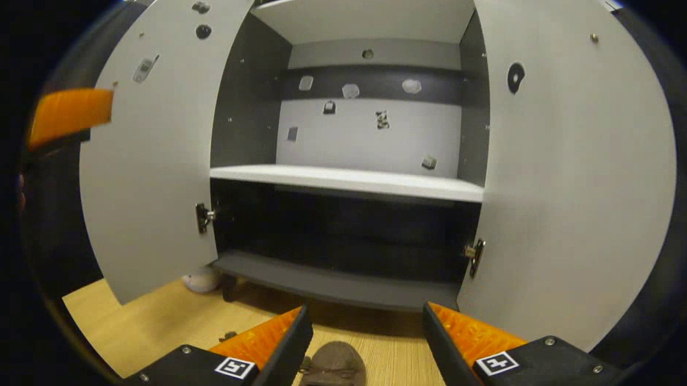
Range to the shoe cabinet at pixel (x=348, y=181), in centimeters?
The camera is 31.0 centimeters from the shoe cabinet at pixel (x=348, y=181).
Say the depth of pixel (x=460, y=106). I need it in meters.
Approximately 0.504 meters.
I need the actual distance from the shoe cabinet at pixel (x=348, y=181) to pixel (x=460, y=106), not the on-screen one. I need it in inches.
roughly 16.6 inches
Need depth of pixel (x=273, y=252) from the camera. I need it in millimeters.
I'd say 456 millimeters.
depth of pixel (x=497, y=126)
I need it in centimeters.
About 23.3 centimeters.
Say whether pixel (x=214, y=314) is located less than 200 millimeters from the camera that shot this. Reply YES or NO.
NO.
